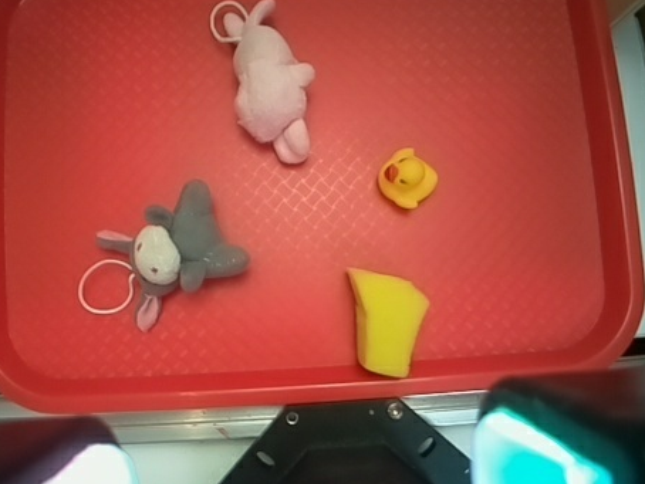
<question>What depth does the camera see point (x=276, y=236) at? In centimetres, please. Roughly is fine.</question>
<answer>I'd say 29 centimetres.</answer>
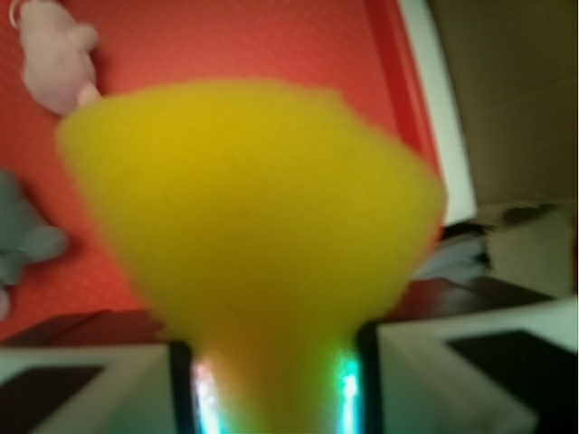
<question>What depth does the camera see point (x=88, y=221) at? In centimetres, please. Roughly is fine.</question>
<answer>I'd say 17 centimetres.</answer>
